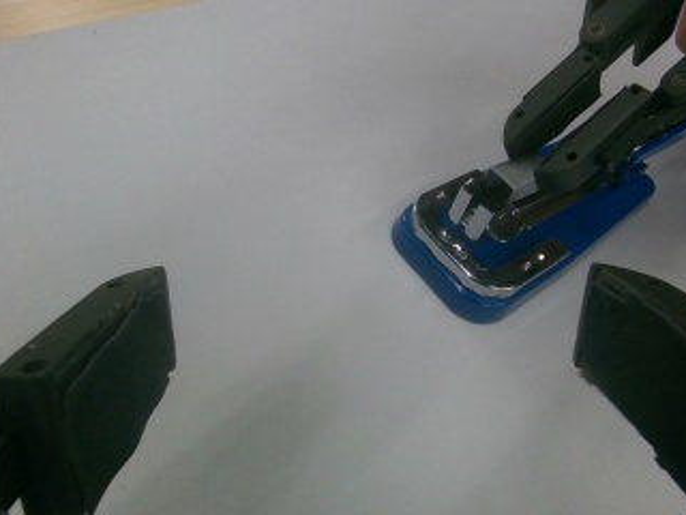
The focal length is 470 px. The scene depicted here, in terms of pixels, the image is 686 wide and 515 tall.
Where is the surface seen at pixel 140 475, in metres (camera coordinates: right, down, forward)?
(-0.058, 0.062, 0.130)

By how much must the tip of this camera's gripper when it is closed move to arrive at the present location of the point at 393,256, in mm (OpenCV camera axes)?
(14, -8, 77)

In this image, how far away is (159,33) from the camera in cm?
26.1

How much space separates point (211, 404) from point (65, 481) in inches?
3.34

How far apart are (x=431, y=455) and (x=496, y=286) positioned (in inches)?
2.49

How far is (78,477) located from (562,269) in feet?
0.627

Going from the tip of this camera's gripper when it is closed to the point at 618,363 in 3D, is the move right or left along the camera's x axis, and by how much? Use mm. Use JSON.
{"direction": "right", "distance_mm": 40}

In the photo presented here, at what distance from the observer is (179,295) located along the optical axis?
0.545 ft

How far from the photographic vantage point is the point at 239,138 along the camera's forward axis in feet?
0.721

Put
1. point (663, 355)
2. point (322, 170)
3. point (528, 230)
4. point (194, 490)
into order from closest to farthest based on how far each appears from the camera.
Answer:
point (663, 355), point (194, 490), point (528, 230), point (322, 170)

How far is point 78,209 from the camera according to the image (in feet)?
0.594

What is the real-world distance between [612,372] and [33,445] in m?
0.089

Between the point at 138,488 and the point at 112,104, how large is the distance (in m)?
0.175

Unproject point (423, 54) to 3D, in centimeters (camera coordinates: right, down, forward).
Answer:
(5.0, -12.6, 29.0)

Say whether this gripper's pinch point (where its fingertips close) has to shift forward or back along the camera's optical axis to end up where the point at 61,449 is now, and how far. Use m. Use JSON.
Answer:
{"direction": "back", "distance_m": 0.054}

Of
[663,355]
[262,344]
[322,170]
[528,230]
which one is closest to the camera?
[663,355]

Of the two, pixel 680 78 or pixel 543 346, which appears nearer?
pixel 680 78

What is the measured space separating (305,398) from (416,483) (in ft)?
0.139

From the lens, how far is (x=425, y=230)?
18.0 centimetres

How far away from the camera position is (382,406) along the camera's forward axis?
0.501ft

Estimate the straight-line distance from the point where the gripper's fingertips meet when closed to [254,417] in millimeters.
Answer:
62

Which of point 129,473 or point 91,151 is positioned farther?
point 91,151

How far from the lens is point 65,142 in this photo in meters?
0.202

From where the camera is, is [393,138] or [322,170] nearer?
[322,170]

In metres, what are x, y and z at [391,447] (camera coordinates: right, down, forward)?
(0.015, 0.059, 0.145)

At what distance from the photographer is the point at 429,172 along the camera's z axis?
0.226 m

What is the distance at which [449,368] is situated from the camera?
0.165 m
